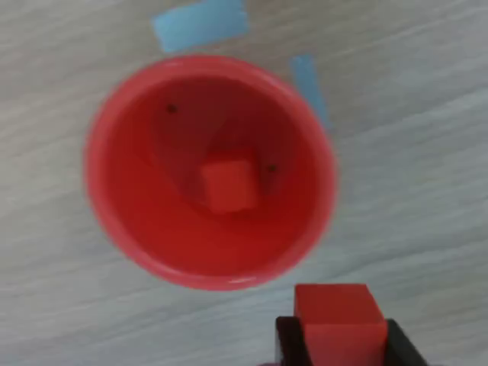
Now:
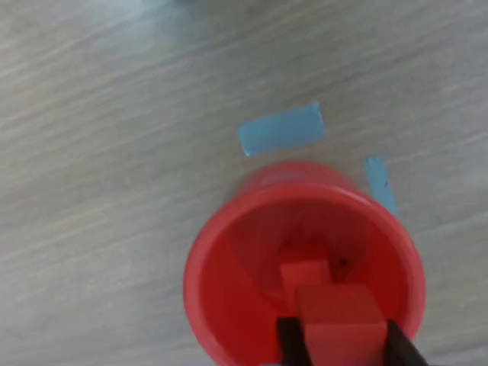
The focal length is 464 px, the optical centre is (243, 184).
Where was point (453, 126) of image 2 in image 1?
[381, 21]
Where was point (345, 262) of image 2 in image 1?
[270, 170]
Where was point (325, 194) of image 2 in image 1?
[227, 73]
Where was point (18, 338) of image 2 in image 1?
out of view
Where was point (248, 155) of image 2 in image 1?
[165, 51]
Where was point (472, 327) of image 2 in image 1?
[398, 236]
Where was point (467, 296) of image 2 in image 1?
[394, 204]
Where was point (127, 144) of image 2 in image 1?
[30, 39]
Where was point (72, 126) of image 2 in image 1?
out of view
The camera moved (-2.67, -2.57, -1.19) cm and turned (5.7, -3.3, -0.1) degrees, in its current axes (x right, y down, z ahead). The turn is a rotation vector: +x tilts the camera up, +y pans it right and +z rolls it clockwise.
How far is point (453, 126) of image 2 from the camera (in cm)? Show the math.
Match in image 1: (381, 21)
Lens distortion: small
Corrected for the turn = (381, 21) rotated by (-5.7, 3.3, 0.1) degrees = (406, 69)
Shift in y = 69 − 126 = -57 px
Pixels from centre = 69 − 184 = -115 px
Depth = (focal length × move down − pixels from centre × move ahead) ÷ shift = (464 × (-2.57) − (-115) × (-1.19)) ÷ (-57) = (-1192.48 − 136.85) ÷ (-57) = -1329.33 ÷ (-57) = 23.3 cm
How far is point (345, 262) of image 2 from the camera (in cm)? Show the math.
Match in image 1: (270, 170)
Lens distortion: small
Corrected for the turn = (270, 170) rotated by (-5.7, 3.3, 0.1) degrees = (297, 216)
Shift in x = 297 − 345 = -48 px
Pixels from centre = 297 − 243 = 54 px
Depth = (focal length × move right − pixels from centre × move ahead) ÷ shift = (464 × (-2.67) − 54 × (-1.19)) ÷ (-48) = (-1238.88 − (-64.26)) ÷ (-48) = -1174.62 ÷ (-48) = 24.5 cm
